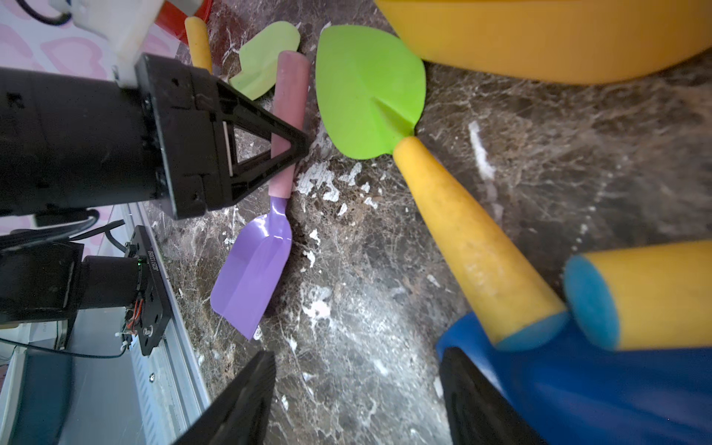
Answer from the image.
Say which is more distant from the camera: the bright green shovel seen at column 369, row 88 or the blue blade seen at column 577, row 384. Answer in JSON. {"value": "bright green shovel"}
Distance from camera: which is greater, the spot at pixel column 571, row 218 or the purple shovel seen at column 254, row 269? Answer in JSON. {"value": "purple shovel seen at column 254, row 269"}
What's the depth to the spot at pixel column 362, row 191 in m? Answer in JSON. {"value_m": 0.166}
